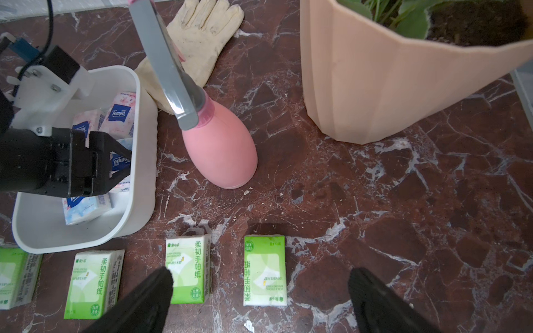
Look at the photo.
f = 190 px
Along the tool's pointing axis, how far past the tip is the pink spray bottle? Give it in cm.

11.0 cm

What move do the gripper fingers need, in their own frame, to reach the green pack @ (265, 276)? Give it in cm.

right by 0.5 cm, down by 12.2 cm, forward by 8.4 cm

In the left-right direction, how far is the white storage box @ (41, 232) from the fingers? Give it in cm.

left by 30.1 cm

I need the distance between the fingertips and the cream glove. Give it in cm.

43.3 cm

Determine the lateral and vertical displacement of the end effector required to align it with the pink spray bottle in the end effector's frame. Give it in cm.

left by 4.3 cm, up by 3.1 cm

How much reach is still needed along the approach axis to get level with the white storage box? Give it in cm.

12.6 cm

